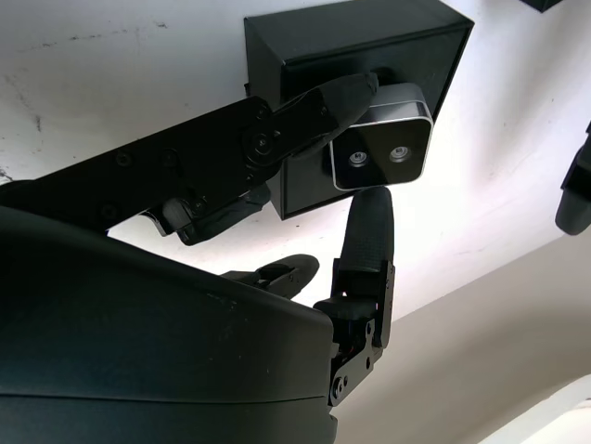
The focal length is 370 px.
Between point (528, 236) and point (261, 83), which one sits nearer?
point (261, 83)

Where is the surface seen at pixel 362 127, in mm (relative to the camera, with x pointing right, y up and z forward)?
(24, 34, 130)

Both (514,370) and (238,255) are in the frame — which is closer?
(238,255)

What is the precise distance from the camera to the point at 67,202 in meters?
0.068

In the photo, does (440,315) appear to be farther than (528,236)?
Yes

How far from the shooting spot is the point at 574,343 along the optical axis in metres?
0.877

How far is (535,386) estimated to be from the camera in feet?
2.678

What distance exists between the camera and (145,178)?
76mm

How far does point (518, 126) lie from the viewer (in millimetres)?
307

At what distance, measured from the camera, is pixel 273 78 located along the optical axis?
132 millimetres

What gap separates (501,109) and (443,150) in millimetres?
53

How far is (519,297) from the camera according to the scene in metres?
0.940

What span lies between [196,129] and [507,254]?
0.758 metres

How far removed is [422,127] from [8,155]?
157 mm

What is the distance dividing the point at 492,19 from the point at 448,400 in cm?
82.7

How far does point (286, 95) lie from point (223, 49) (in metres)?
0.038

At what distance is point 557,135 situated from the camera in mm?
359

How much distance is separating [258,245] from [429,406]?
0.726 metres

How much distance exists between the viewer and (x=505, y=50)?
0.222m

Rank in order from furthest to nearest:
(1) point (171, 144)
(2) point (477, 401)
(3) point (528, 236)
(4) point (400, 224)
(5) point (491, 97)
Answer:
(2) point (477, 401)
(3) point (528, 236)
(4) point (400, 224)
(5) point (491, 97)
(1) point (171, 144)

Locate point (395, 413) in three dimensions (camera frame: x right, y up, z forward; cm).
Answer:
(21.3, -40.7, 76.5)

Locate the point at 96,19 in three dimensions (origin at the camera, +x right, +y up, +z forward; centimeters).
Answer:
(-6.5, 6.6, 12.0)

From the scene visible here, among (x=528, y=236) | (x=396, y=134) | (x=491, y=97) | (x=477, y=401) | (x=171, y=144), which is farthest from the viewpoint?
(x=477, y=401)
